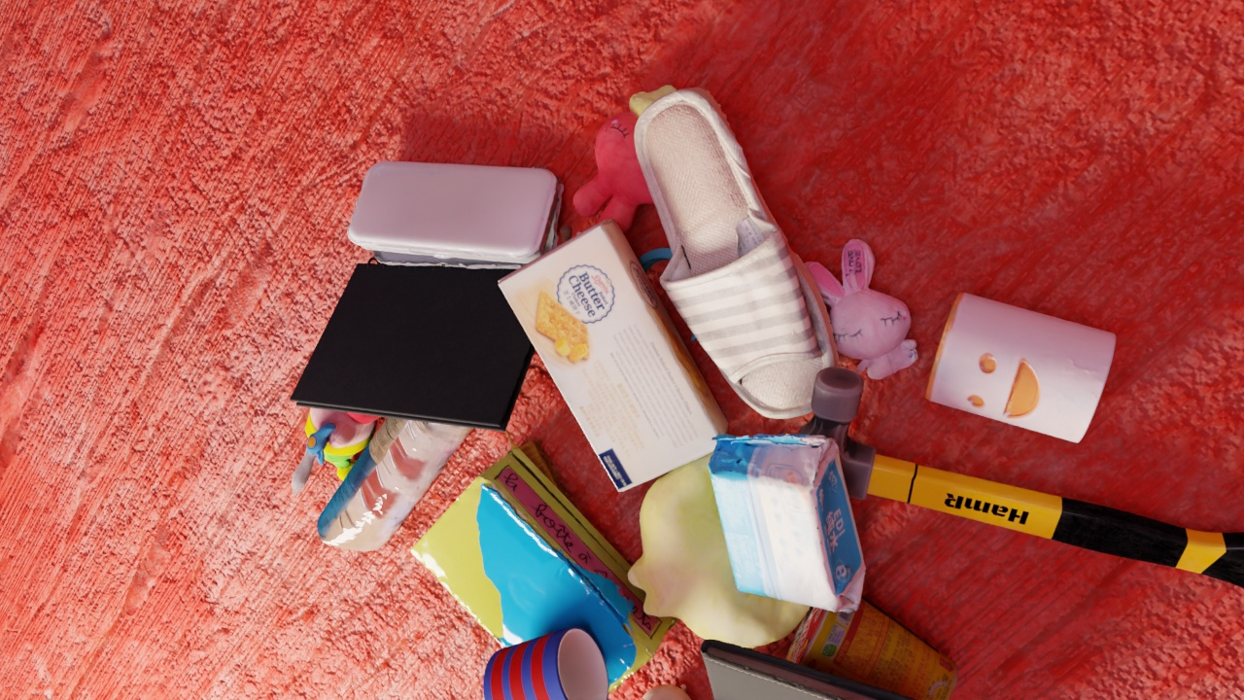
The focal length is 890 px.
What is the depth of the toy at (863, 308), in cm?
69.1
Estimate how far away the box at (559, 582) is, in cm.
81.0
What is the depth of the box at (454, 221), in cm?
82.9
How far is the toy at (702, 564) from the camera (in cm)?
75.6
